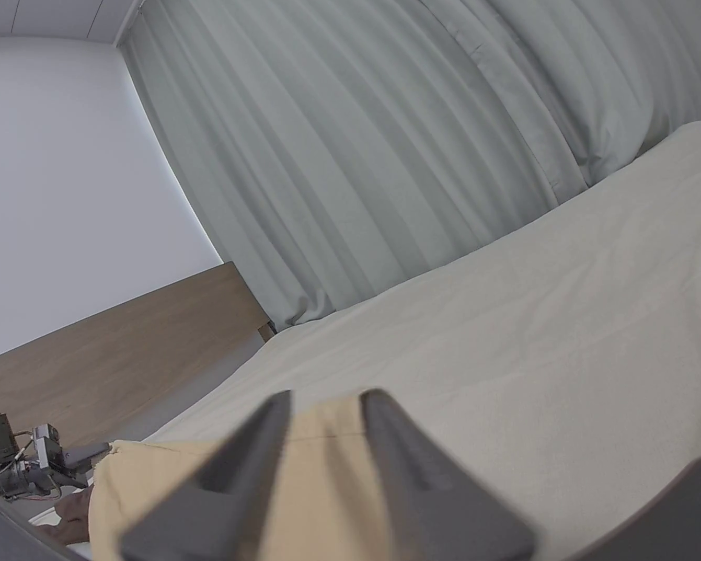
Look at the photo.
(1) Quick one: depth of pixel (172, 73)?
A) 1892 mm B) 3311 mm C) 618 mm D) 1081 mm
Solution: D)
(2) Quick one: depth of pixel (252, 89)?
A) 477 mm B) 962 mm
Solution: B)
(3) Quick one: depth of pixel (402, 206)?
A) 959 mm B) 1392 mm
Solution: A)
(4) Quick one: depth of pixel (230, 274)?
A) 1333 mm B) 298 mm C) 630 mm D) 141 mm
Solution: A)
(5) Quick one: depth of pixel (509, 469)?
A) 384 mm B) 193 mm C) 272 mm
Solution: B)
